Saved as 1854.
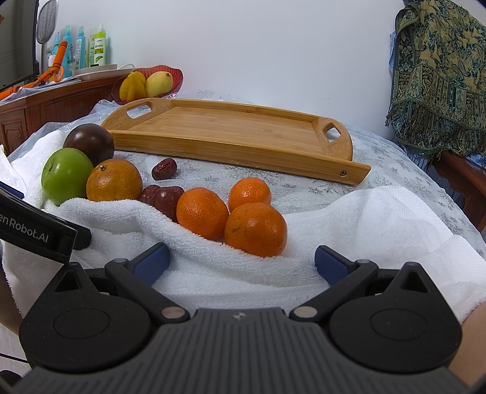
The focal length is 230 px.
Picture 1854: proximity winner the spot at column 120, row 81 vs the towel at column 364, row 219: the towel at column 364, row 219
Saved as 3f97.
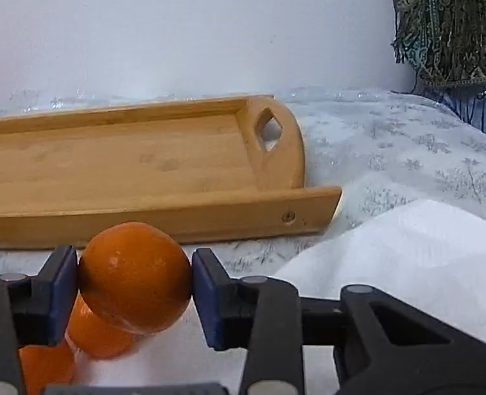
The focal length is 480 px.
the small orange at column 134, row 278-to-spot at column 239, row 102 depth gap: 37 cm
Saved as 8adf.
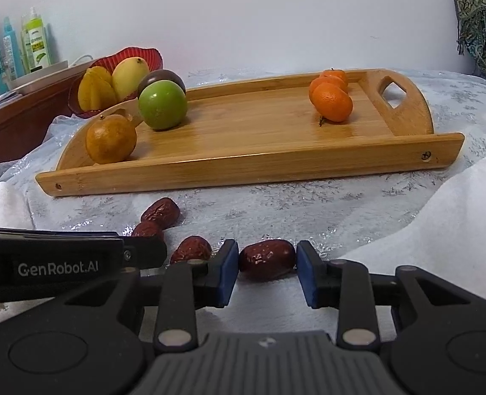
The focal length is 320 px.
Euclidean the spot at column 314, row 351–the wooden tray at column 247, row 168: 18 cm
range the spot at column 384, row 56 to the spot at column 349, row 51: 9 cm
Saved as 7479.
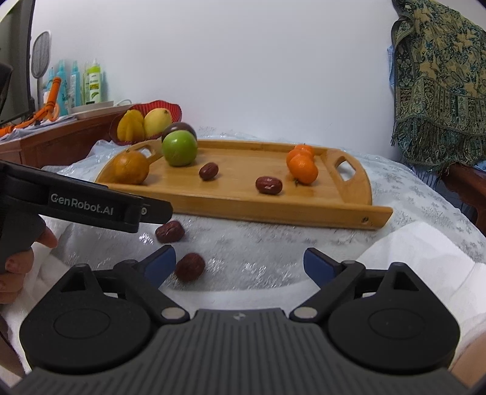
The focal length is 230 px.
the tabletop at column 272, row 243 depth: 20 cm
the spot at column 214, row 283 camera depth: 16 cm
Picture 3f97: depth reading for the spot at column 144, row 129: 47 cm
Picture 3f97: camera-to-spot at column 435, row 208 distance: 29 cm
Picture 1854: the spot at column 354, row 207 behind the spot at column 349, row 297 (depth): 12 cm
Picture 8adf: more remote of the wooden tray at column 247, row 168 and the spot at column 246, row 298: the wooden tray at column 247, row 168
